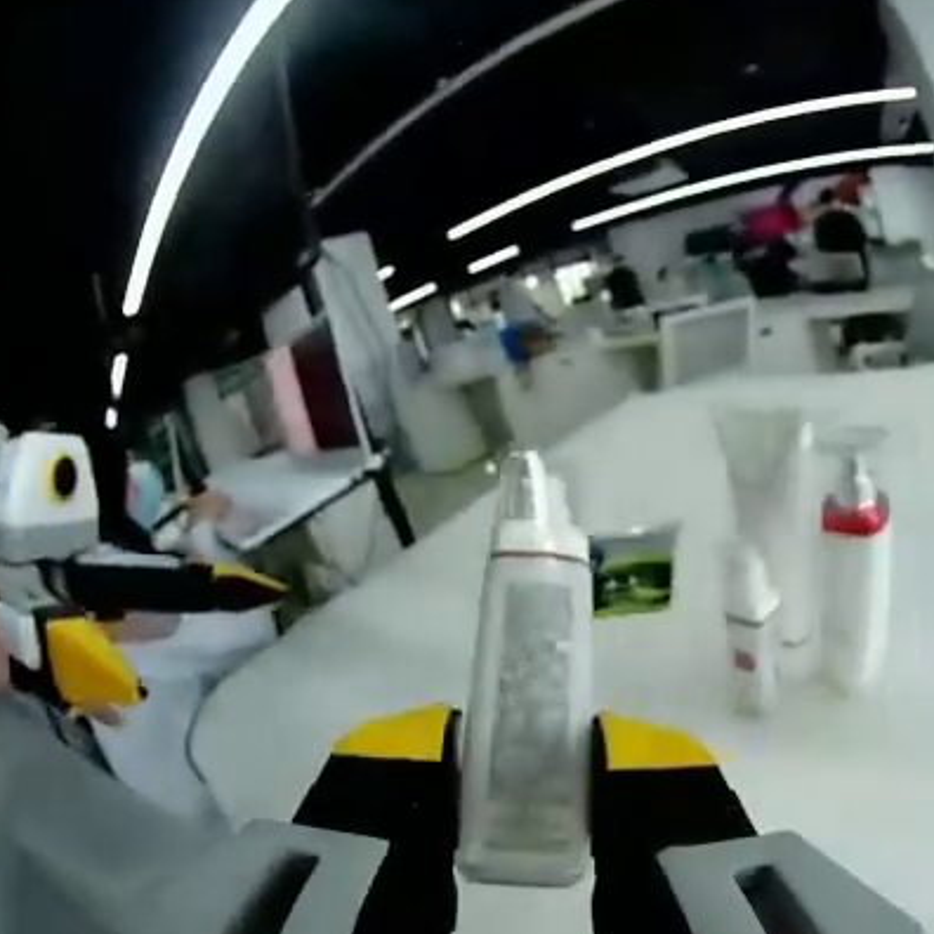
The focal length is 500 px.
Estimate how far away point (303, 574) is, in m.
2.194
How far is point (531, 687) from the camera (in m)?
0.105
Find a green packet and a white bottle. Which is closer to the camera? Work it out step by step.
Green packet: pixel (633, 560), depth ≈ 50.4 cm
White bottle: pixel (524, 803), depth ≈ 8.6 cm
Comparison: 8.6 < 50.4
Answer: white bottle
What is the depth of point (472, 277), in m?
5.140
